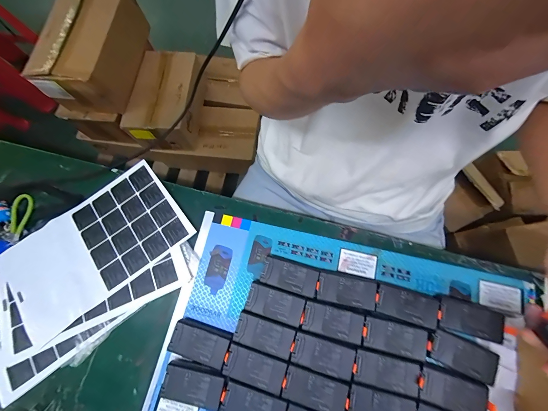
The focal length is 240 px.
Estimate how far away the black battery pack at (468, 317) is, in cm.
36.6
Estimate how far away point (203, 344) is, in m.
0.363
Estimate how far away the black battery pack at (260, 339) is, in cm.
37.6
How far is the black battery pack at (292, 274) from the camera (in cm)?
39.7
